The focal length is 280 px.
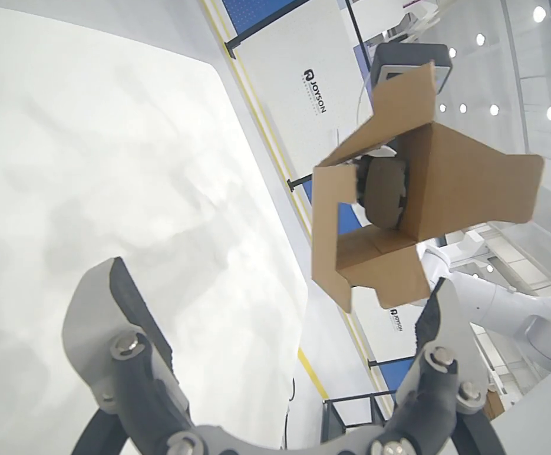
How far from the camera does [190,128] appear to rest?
471mm

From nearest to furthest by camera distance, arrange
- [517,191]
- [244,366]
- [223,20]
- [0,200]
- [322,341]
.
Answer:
1. [517,191]
2. [0,200]
3. [244,366]
4. [322,341]
5. [223,20]

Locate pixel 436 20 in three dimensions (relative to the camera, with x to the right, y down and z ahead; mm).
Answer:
(3069, -3961, 5501)

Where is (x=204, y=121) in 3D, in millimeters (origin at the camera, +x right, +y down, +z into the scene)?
(-123, -183, 521)

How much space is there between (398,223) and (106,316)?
20.5 cm

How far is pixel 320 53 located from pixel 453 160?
2.969 m

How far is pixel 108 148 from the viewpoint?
11.81 inches

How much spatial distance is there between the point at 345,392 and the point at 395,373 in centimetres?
132.8

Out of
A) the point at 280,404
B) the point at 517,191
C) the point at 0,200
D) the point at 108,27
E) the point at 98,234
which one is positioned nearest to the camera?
the point at 517,191

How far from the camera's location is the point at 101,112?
0.307 meters

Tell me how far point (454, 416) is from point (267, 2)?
3.314 m

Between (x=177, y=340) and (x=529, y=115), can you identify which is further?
(x=529, y=115)

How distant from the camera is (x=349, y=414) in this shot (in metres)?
2.256

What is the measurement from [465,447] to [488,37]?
6550mm

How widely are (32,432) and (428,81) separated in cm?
30.5

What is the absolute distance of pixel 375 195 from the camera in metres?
0.218

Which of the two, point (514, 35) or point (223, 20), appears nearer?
point (223, 20)

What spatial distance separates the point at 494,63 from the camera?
465.8 cm

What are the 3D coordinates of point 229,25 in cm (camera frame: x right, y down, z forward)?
(-42.4, -187.2, 282.0)

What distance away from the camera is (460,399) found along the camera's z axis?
6.7 centimetres

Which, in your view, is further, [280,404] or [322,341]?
[322,341]

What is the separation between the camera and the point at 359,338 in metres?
3.580

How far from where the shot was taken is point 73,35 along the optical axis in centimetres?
30.3
